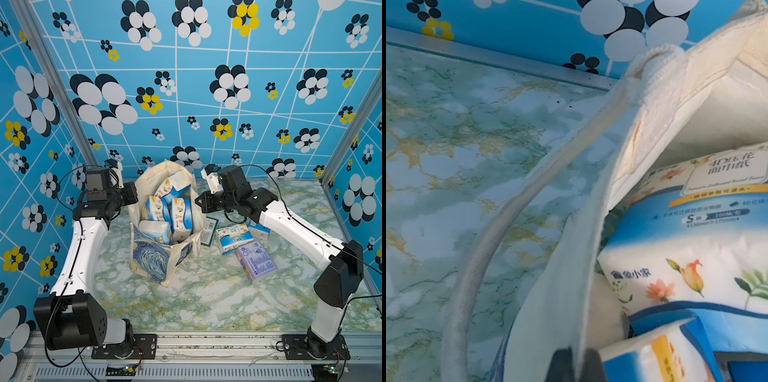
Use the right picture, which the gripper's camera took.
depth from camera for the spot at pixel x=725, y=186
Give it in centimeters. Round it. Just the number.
19
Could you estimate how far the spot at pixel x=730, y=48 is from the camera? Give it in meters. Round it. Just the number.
0.17
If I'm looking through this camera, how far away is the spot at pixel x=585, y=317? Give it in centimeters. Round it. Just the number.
9
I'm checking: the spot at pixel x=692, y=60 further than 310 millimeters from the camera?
No.
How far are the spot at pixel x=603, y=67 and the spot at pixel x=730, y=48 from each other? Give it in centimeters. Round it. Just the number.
39
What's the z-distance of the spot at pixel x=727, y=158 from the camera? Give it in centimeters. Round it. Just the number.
20
